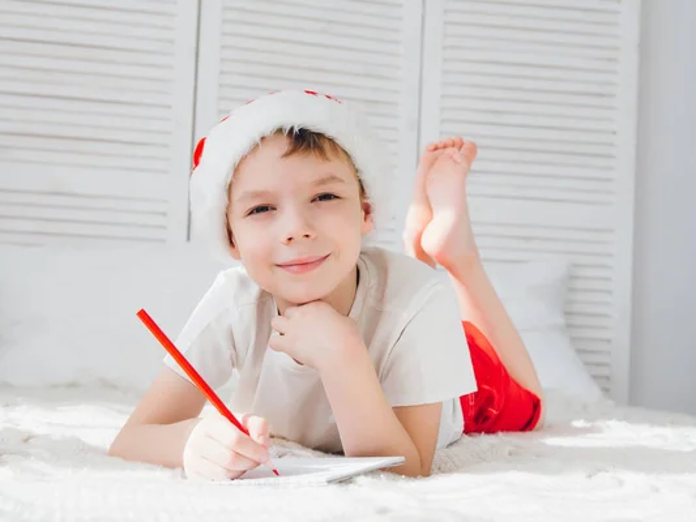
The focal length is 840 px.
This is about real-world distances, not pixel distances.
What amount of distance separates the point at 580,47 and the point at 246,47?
3.41 feet

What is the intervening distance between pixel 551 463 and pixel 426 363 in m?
0.19

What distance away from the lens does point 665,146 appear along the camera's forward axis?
270 cm

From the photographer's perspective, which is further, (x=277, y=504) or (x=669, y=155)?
(x=669, y=155)

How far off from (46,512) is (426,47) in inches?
83.0

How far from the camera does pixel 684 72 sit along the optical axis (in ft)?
8.90

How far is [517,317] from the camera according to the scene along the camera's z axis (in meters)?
2.21

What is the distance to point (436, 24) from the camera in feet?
8.35

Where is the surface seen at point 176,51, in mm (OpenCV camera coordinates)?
(-485, -594, 2373)

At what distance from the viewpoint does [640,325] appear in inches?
106

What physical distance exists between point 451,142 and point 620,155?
1079 millimetres

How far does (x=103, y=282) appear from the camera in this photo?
204 centimetres

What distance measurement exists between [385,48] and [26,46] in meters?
1.02

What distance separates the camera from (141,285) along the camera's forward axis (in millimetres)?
2045

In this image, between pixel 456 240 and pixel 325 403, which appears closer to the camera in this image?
pixel 325 403

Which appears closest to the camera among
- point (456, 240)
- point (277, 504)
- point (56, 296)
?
point (277, 504)

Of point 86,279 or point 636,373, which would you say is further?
point 636,373

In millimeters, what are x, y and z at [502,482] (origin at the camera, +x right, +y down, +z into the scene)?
(156, 224, 852)

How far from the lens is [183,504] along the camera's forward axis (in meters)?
0.71

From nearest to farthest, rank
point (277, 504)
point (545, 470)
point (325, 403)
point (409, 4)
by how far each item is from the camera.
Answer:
point (277, 504) < point (545, 470) < point (325, 403) < point (409, 4)

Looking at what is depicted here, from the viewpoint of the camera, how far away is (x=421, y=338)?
107 centimetres

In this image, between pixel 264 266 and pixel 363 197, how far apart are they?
197mm

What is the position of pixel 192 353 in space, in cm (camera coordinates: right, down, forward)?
(-21, 12, 114)
